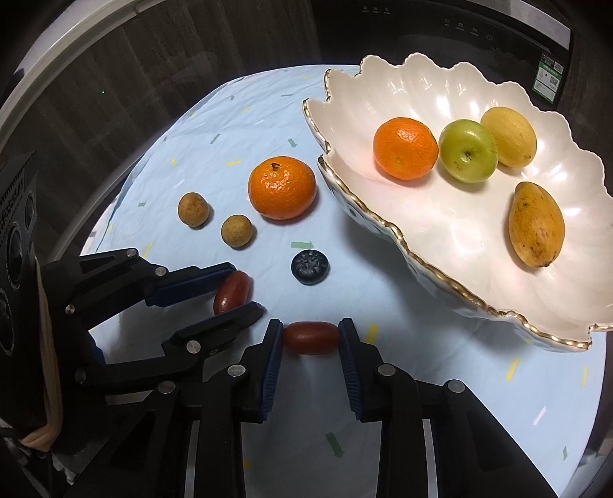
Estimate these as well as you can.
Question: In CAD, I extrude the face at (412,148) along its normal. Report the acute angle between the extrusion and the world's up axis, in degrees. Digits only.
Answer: 55

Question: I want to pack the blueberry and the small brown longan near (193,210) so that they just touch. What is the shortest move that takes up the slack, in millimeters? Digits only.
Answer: 83

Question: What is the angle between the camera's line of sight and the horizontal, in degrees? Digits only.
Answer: 60

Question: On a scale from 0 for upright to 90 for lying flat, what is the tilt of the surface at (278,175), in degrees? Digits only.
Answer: 73

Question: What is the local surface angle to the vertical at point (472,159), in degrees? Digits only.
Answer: 27

